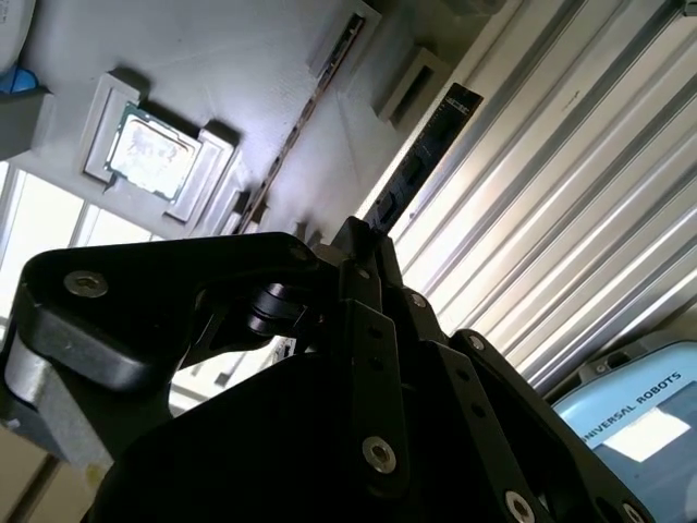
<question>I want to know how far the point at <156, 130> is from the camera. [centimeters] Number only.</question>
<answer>20.5</answer>
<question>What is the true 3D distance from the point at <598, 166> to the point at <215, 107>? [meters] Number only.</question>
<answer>0.208</answer>
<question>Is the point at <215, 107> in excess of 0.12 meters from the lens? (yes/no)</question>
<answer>Yes</answer>
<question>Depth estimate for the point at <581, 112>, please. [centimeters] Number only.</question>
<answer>22.3</answer>
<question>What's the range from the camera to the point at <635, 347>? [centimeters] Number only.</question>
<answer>28.5</answer>
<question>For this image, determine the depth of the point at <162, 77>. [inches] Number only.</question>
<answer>8.0</answer>
